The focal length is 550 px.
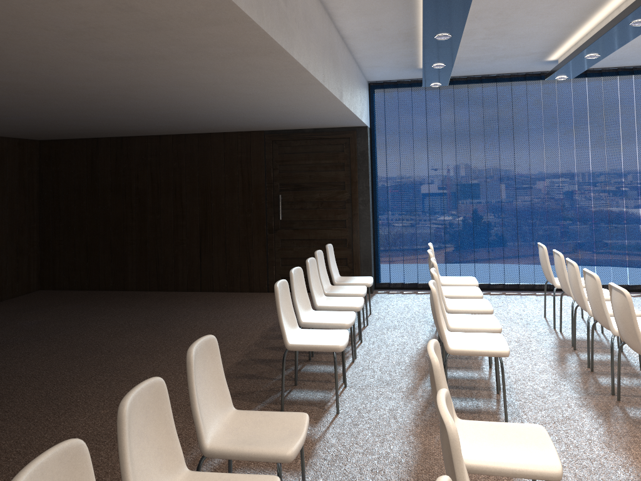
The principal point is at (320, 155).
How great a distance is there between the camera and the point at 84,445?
1770 mm

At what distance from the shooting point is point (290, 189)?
835 centimetres

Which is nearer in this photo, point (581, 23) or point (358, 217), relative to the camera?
point (581, 23)

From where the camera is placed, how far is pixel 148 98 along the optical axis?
495 centimetres

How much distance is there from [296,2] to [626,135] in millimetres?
6085

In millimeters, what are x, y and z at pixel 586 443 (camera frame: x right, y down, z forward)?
(1660, 1798, 3427)

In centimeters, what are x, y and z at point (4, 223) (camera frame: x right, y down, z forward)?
(-476, 103, 827)

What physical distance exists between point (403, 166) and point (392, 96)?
3.52 feet

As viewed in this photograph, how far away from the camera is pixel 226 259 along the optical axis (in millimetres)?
8440

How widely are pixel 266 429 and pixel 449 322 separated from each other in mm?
2328

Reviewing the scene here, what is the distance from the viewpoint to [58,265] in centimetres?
894

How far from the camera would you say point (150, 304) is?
7725 mm

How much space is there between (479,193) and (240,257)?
3.69m

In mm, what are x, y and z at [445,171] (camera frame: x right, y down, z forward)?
(1843, 239, 8095)

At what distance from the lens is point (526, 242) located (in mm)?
7871

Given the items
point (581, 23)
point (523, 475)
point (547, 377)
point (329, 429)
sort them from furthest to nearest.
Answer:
1. point (581, 23)
2. point (547, 377)
3. point (329, 429)
4. point (523, 475)

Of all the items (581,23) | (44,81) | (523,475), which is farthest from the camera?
(581,23)

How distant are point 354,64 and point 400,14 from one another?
180 cm

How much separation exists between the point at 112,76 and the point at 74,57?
1.99ft

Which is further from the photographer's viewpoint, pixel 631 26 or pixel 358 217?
pixel 358 217

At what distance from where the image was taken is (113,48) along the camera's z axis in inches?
122

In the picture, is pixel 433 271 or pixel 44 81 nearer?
pixel 44 81

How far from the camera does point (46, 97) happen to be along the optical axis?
473cm
